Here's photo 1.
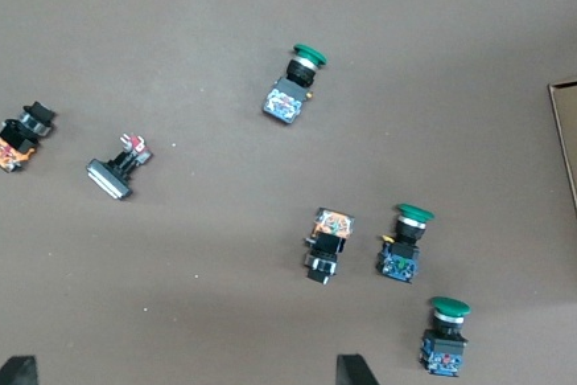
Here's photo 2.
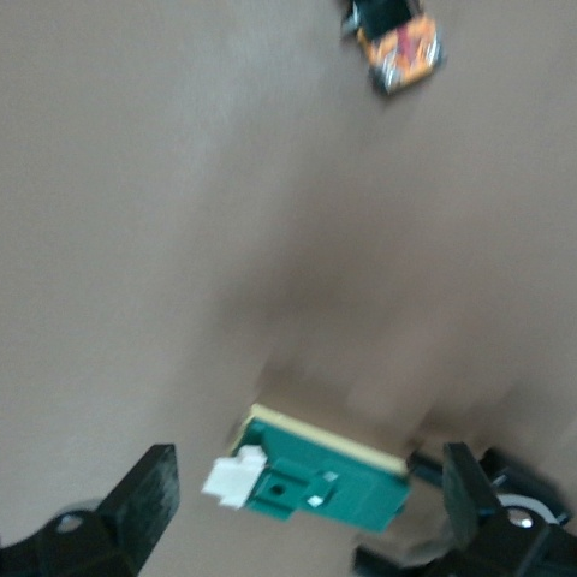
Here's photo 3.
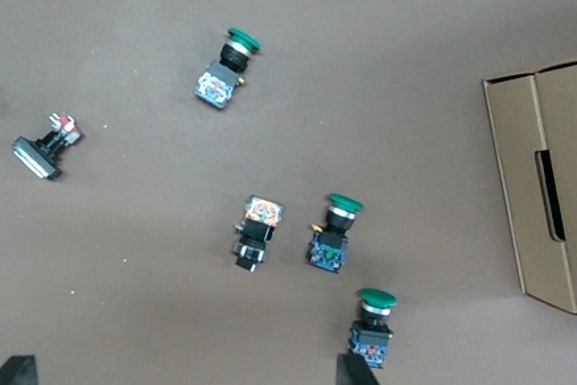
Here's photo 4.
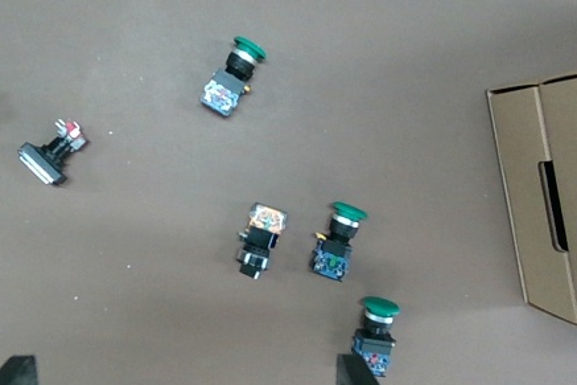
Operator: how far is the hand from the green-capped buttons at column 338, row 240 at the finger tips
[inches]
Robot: 15.6
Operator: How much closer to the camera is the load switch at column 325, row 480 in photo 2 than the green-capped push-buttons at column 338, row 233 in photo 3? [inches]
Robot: 9.5
